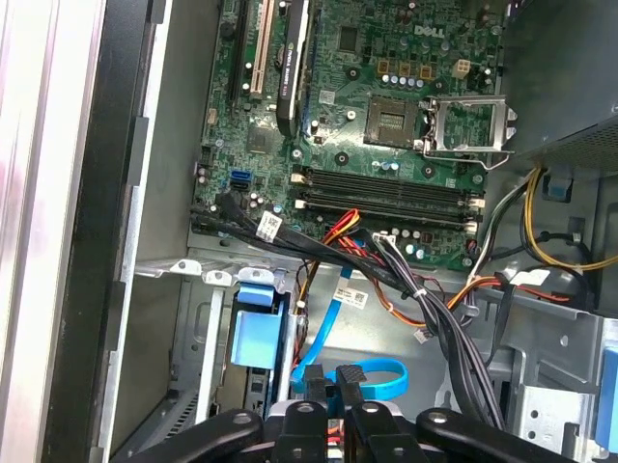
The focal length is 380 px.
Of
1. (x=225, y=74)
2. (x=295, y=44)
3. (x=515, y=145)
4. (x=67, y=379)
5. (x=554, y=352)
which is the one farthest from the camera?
(x=225, y=74)

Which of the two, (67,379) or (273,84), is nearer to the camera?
(67,379)

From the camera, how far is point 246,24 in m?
0.322

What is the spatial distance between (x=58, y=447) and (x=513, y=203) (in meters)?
0.357

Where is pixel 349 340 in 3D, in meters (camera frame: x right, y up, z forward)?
(0.038, -0.094, 0.343)

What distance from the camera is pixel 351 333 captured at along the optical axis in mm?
343

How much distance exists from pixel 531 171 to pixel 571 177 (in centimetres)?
4.1

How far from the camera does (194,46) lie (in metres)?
0.285

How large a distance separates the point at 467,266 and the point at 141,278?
257 mm

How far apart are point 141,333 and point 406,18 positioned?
1.075 feet

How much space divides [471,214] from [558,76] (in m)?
0.112

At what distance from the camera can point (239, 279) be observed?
0.184 meters

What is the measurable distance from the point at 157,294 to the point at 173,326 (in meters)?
0.056

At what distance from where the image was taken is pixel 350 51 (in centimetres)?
32.9

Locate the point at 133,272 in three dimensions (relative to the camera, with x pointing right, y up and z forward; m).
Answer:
(-0.080, -0.017, 0.176)

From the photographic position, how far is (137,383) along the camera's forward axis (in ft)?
0.831

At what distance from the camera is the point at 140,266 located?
190mm

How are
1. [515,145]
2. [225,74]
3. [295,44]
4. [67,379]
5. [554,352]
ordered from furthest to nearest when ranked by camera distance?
[225,74], [515,145], [295,44], [554,352], [67,379]

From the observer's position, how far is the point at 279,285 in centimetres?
19.4

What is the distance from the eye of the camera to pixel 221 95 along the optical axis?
327 millimetres

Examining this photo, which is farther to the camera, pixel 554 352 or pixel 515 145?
pixel 515 145

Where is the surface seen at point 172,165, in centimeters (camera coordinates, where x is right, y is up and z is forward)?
(-9.5, 5.0, 27.1)

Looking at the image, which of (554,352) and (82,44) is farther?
(82,44)
